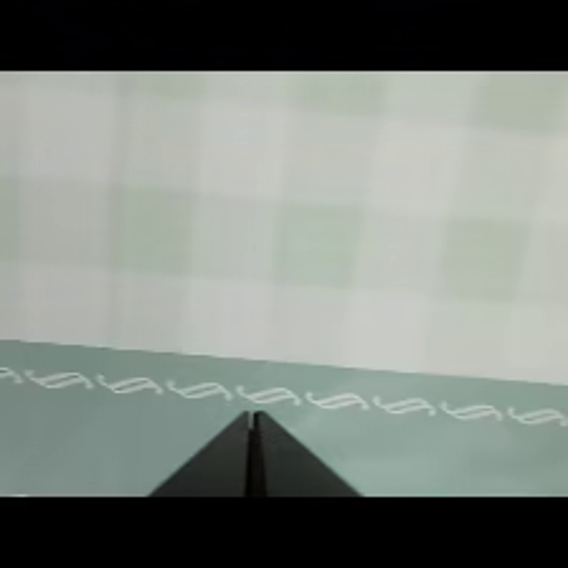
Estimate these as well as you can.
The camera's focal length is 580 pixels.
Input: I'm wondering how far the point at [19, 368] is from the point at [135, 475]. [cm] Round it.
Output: 9 cm
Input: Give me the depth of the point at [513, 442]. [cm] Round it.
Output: 32 cm
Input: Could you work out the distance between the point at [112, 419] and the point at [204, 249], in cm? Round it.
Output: 11 cm
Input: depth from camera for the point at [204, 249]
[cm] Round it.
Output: 29 cm
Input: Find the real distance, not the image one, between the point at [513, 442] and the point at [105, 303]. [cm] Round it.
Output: 23 cm
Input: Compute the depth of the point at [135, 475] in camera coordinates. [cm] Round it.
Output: 32 cm
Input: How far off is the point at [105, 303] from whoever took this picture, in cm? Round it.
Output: 29 cm
